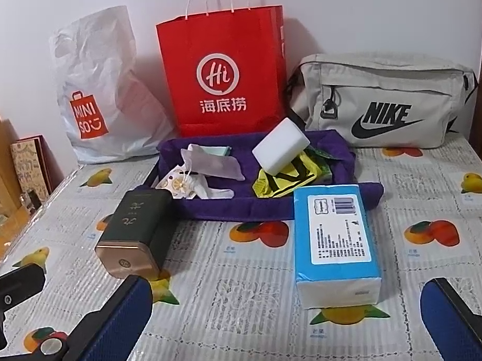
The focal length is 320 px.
Which one is physically more compact, the blue tissue pack @ (337, 269) or the white sponge @ (284, 141)?
Answer: white sponge
Could you check if the blue tissue pack @ (337, 269) is to the left or right of the purple cloth tray @ (247, 207) in this image?
Answer: right
To get the white sponge @ (284, 141) to the blue tissue pack @ (337, 269), which way does it have to go in the frame: down or up?
Answer: down
